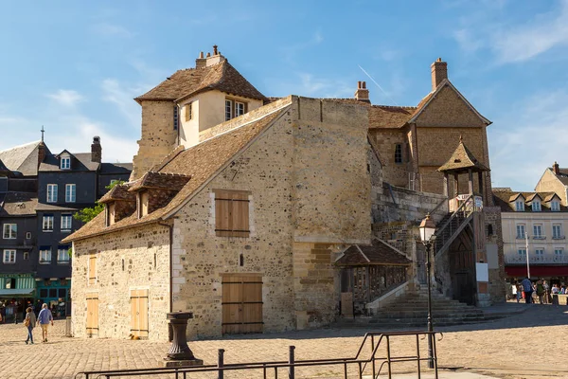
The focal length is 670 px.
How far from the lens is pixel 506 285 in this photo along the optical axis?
40531 millimetres

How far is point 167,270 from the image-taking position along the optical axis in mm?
19172

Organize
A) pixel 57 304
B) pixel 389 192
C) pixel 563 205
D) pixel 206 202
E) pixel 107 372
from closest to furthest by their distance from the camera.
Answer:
pixel 107 372
pixel 206 202
pixel 389 192
pixel 57 304
pixel 563 205

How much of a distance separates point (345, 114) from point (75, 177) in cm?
2966

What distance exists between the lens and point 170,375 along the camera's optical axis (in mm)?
11742

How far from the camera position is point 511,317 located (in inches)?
865

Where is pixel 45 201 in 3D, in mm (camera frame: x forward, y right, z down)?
(46562, -16492, 820)

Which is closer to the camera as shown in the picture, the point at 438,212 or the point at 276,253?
the point at 276,253

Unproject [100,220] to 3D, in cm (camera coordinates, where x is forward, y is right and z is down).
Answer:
(2642, -720, 121)

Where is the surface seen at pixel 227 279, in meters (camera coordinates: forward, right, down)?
(19.86, -1.66, 2.67)

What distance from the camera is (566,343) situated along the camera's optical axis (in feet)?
49.3

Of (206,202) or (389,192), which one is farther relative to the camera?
(389,192)

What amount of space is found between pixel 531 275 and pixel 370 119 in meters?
22.8

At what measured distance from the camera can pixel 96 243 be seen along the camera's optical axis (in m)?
24.9

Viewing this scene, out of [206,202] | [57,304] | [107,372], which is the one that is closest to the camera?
[107,372]

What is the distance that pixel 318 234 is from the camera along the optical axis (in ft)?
70.4

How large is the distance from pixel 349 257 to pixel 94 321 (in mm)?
9775

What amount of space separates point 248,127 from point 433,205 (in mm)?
10226

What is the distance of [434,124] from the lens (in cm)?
3550

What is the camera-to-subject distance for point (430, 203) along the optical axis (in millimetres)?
28906

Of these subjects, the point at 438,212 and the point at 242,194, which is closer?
the point at 242,194

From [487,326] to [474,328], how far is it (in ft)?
2.17

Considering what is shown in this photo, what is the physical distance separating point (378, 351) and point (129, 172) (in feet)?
117
